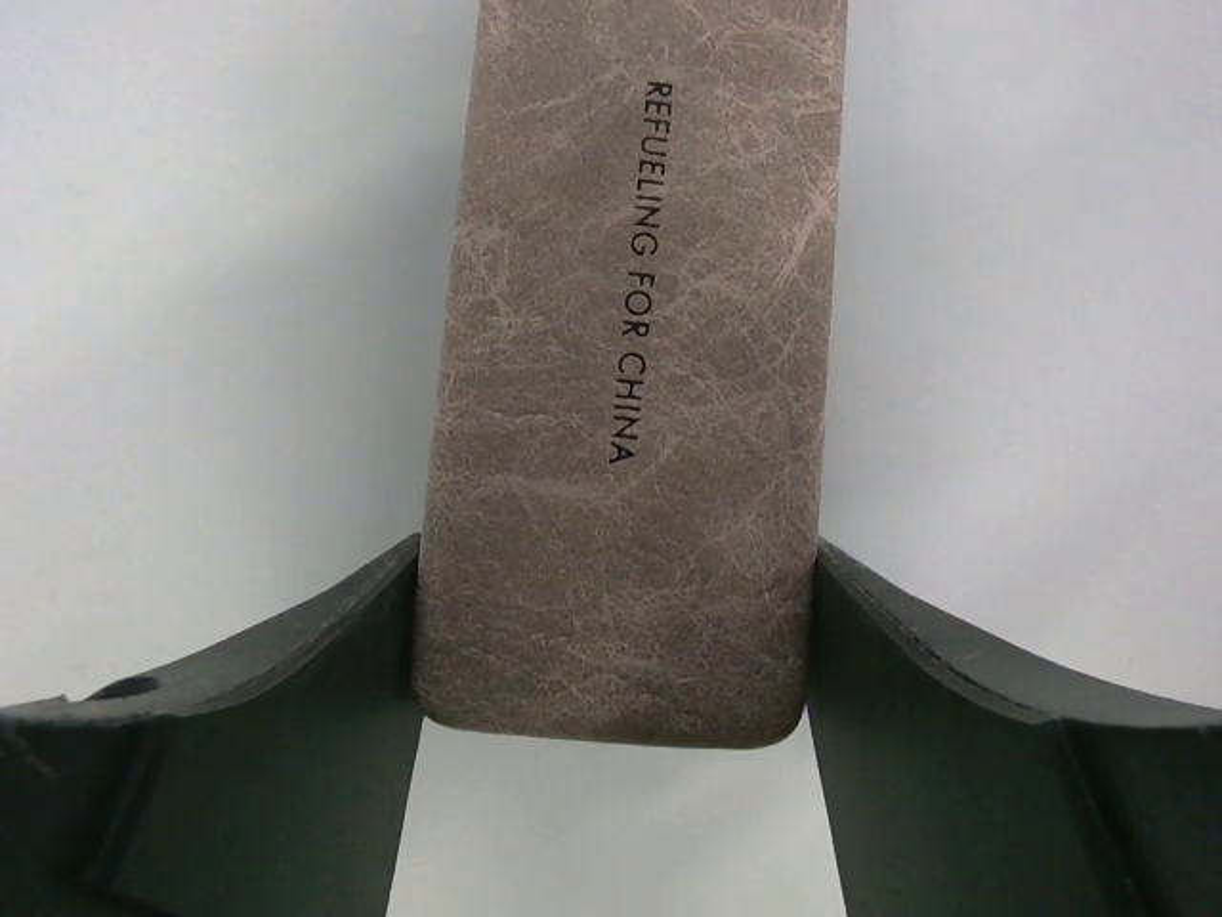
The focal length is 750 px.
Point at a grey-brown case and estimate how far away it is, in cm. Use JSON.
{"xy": [617, 554], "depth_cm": 11.6}
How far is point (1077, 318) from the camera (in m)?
0.166
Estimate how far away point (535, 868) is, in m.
0.153
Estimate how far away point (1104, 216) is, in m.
0.167
